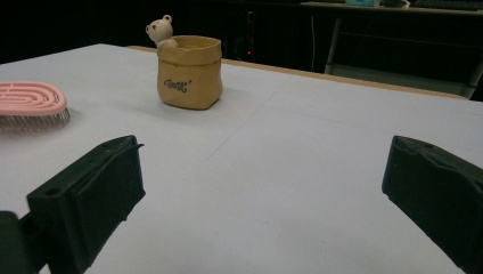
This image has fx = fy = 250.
I'm wondering whether the tan pot at pixel x=190, y=87 is less wide than 0.05 meters.
Answer: no
